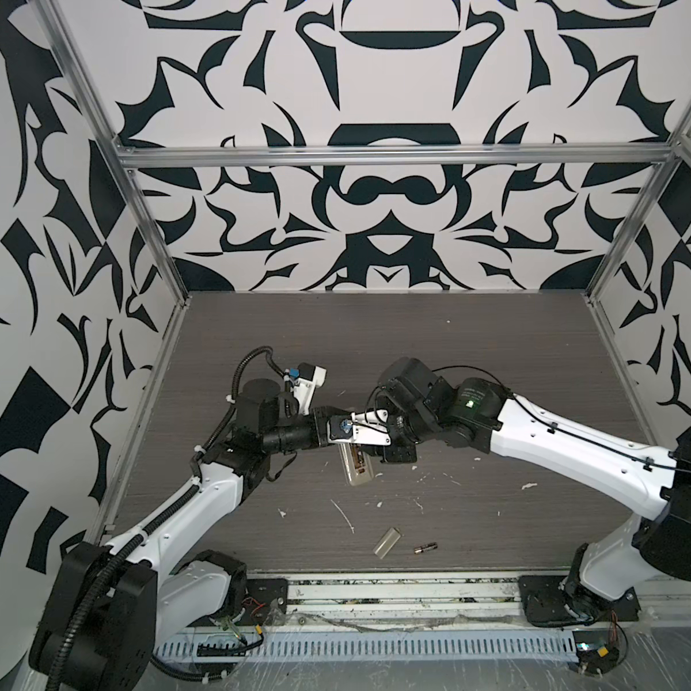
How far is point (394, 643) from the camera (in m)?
0.720
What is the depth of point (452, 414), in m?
0.523
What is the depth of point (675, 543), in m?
0.430
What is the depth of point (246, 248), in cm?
114.3
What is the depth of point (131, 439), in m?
1.002
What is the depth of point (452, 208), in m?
1.074
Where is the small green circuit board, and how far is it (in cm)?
(596, 651), 71.4 cm
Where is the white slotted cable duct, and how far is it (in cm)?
(211, 643), 73.8 cm
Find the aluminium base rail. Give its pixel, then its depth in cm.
(350, 600), 76.5 cm
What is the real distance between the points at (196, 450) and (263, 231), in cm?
64.6
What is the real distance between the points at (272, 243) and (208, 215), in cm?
17.0
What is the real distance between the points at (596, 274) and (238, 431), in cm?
105.9
